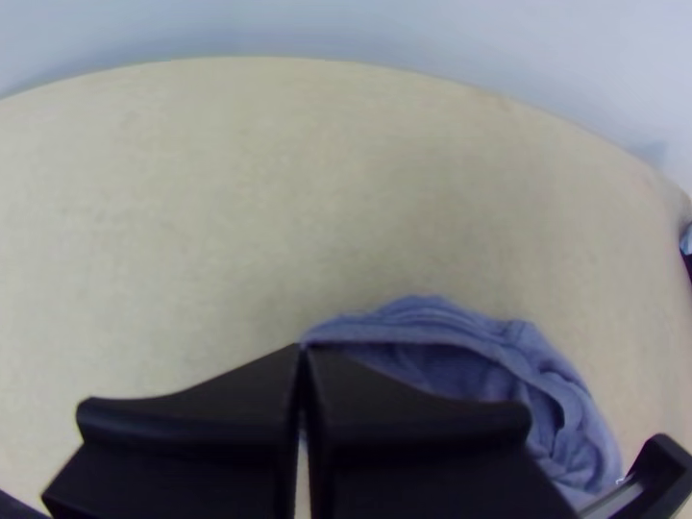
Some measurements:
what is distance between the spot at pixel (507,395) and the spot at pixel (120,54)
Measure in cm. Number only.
38

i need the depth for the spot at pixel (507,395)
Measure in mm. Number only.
155

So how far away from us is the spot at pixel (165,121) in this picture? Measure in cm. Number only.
18

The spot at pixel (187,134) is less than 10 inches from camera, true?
Yes

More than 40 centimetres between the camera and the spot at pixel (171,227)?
No

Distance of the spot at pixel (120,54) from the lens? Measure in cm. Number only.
20

